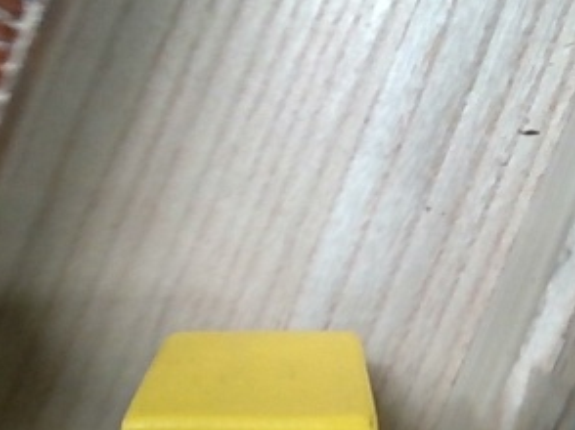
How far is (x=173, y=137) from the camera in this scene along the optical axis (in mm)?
211

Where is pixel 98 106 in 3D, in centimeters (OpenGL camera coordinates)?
(-5.2, 3.0, -21.2)

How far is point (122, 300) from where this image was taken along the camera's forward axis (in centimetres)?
21.3

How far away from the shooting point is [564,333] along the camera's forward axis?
183 mm

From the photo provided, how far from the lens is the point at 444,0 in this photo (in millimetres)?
205

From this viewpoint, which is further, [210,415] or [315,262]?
[315,262]

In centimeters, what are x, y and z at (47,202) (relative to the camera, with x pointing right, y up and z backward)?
(-6.7, 0.4, -21.3)

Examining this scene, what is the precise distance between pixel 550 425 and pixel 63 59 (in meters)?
0.159

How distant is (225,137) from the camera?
210 mm

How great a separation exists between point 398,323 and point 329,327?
0.75 inches

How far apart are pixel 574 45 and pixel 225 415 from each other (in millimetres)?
137

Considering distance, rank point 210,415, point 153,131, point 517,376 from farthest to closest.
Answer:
point 153,131, point 517,376, point 210,415

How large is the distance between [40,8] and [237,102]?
74mm

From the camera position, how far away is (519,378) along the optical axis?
0.190 m

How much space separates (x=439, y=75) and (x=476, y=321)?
0.069 metres

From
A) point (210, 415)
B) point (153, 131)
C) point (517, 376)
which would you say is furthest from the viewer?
point (153, 131)

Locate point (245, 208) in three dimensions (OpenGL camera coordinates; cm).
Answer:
(-1.2, 0.2, -21.0)

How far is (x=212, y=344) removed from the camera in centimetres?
18.2

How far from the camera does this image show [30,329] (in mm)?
215

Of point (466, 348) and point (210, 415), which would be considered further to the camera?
point (466, 348)

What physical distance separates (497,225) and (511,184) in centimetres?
1.2

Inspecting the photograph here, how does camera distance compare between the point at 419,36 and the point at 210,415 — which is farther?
the point at 419,36

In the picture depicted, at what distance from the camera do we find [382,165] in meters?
0.211
